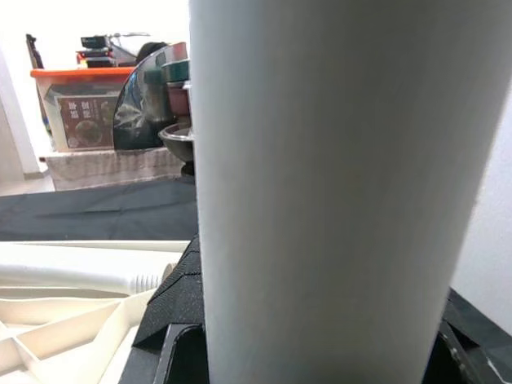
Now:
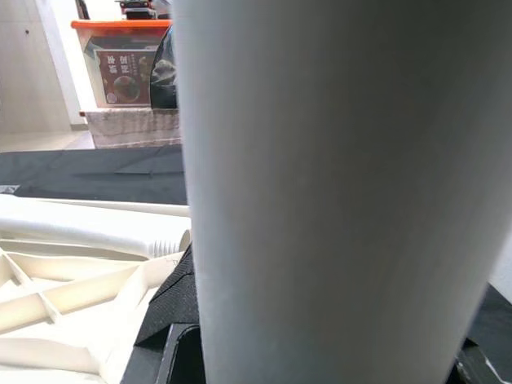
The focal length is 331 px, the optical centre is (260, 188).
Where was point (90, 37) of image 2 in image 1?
[51, 85]
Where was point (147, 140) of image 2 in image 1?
[111, 182]
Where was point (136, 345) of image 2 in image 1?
on the gripper
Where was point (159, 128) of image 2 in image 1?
[123, 169]
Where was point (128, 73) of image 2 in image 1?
[90, 118]
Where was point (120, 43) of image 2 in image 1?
[81, 90]
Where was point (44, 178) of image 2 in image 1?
[8, 225]
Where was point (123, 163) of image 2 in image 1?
[91, 204]
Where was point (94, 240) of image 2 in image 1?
[73, 277]
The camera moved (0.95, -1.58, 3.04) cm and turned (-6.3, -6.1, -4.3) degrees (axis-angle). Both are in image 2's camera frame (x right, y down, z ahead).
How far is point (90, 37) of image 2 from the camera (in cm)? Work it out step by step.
Match in image 1: (51, 85)
Lens distortion: small
Corrected for the turn = (51, 85) rotated by (6.3, 6.1, 4.3) degrees = (99, 37)
Parallax in x = 99 − 90 = 9 px, too small to triangulate
Estimated depth ≈ 104.6 cm
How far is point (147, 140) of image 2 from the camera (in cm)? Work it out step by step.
Match in image 1: (111, 182)
Lens distortion: small
Corrected for the turn = (111, 182) rotated by (6.3, 6.1, 4.3) degrees = (153, 137)
Parallax in x = 153 − 147 = 6 px, too small to triangulate
Estimated depth ≈ 112.2 cm
